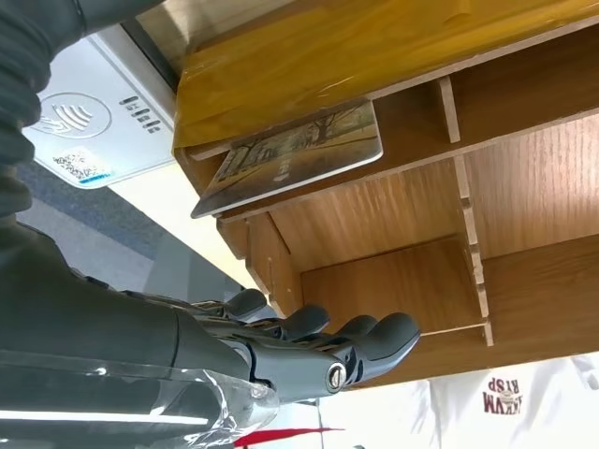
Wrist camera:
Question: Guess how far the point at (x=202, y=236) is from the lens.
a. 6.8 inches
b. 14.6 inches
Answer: b

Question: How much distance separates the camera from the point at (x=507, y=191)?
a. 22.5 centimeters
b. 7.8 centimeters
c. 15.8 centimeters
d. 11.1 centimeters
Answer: a

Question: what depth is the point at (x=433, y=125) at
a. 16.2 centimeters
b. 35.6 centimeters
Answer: a

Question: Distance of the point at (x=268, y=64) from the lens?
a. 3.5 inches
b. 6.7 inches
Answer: b

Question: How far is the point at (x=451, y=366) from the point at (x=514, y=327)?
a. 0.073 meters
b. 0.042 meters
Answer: b

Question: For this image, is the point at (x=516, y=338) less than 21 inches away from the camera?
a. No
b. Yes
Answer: b

